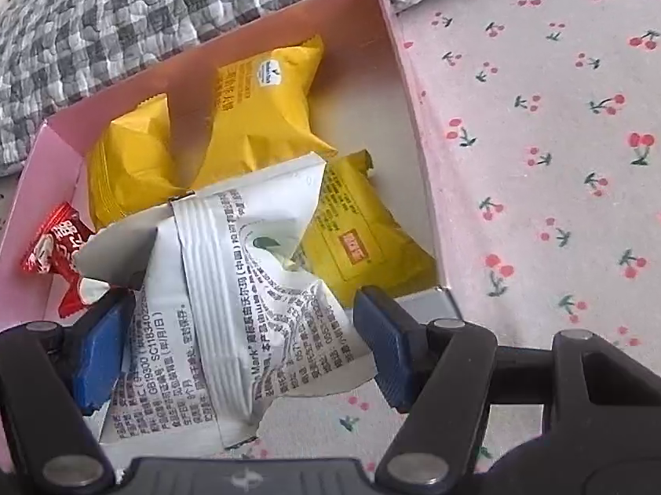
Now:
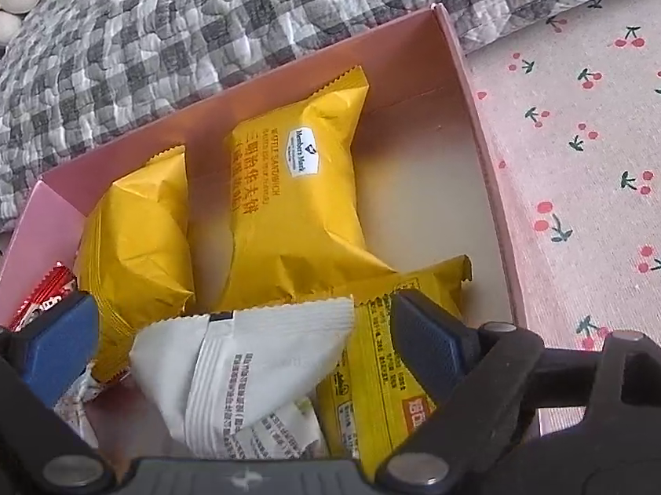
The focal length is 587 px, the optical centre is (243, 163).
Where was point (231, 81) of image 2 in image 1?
[208, 36]
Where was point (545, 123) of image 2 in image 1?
[457, 63]
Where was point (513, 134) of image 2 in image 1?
[431, 71]
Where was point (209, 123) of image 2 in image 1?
[189, 71]
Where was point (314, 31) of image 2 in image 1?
out of view
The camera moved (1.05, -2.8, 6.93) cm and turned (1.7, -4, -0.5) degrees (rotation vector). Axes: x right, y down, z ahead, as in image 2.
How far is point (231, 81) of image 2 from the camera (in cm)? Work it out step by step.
In image 1: (208, 36)
Lens distortion: small
With the camera's turn undone = (208, 36) rotated by (-1.7, 4, 0.5) degrees = (250, 54)
Parallax in y = 54 − 81 = -27 px
Pixels from centre = 54 − 163 = -109 px
Depth = (focal length × move down − pixels from centre × move ahead) / parallax = (587 × (-2.8) − (-109) × 6.93) / (-27) = (-1643.6 − (-755.37)) / (-27) = -888.23 / (-27) = 32.9 cm
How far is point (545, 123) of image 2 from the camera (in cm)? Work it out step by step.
In image 1: (457, 63)
Lens distortion: too large to triangulate
Depth ≈ 22.0 cm
